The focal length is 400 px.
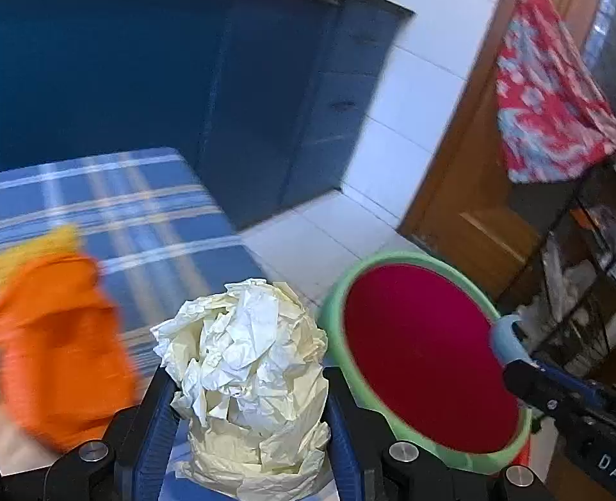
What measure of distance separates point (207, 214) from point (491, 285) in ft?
4.17

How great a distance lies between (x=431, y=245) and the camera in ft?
4.79

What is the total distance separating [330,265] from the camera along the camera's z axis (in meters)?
1.25

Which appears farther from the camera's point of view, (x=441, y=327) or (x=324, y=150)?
(x=324, y=150)

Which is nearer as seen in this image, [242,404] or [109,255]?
[242,404]

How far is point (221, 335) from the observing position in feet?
0.33

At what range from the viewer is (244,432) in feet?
0.31

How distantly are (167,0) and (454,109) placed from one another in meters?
1.00

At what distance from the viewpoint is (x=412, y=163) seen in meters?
1.40

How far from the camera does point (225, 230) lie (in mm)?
346

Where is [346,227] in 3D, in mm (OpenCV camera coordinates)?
(141, -83, 1434)

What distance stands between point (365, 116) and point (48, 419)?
4.764ft

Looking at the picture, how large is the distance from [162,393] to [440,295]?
1.346 feet

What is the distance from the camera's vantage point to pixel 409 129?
135.1 cm

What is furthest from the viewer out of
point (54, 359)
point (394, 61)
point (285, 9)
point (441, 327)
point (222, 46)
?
point (394, 61)

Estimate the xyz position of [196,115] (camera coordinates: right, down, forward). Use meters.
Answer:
(-0.228, -0.287, 0.775)

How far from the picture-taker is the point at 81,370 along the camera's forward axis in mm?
155

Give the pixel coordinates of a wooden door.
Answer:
(602,47)
